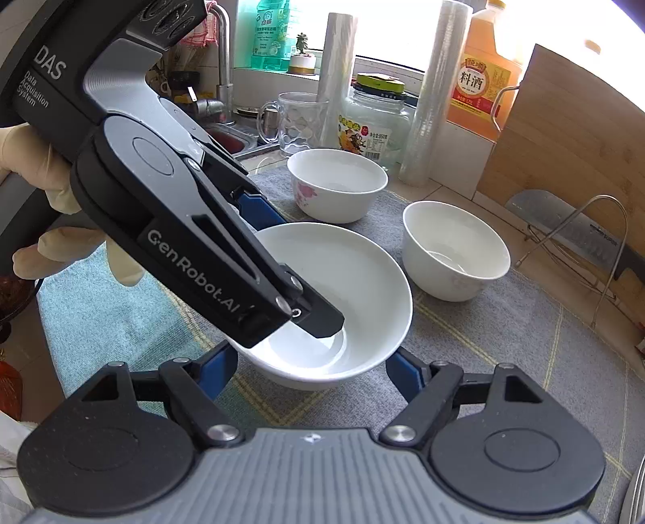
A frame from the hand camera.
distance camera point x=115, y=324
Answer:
approximately 198 millimeters
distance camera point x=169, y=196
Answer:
approximately 67 millimeters
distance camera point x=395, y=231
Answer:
approximately 316 millimeters
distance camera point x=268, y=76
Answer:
approximately 580 millimeters
